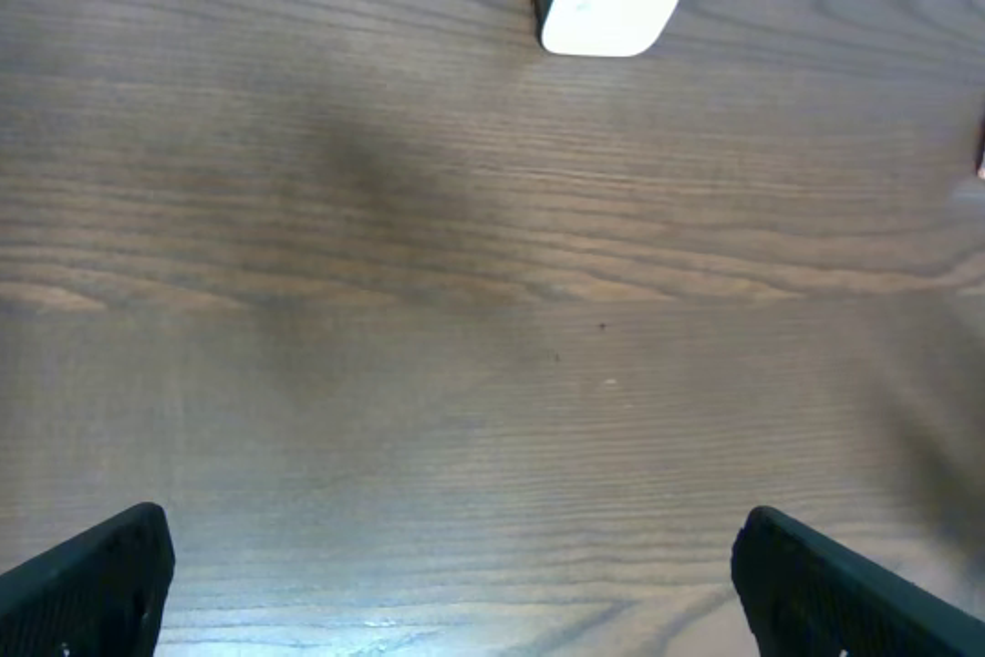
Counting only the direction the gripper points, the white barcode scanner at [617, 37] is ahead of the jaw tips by 39.5 centimetres.
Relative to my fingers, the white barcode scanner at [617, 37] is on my right.
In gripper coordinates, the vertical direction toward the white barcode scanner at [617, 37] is up.
